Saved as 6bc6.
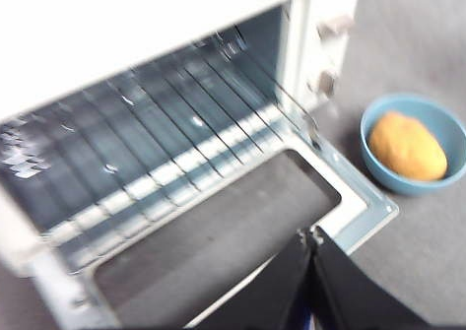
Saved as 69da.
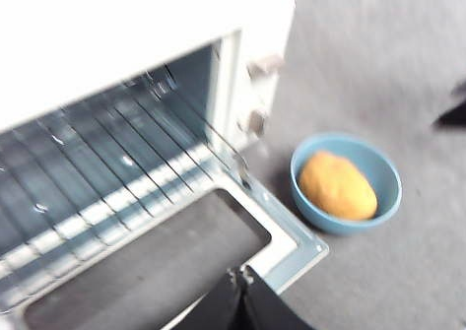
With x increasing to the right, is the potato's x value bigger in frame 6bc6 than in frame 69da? Yes
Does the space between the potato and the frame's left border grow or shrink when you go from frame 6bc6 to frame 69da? Shrink
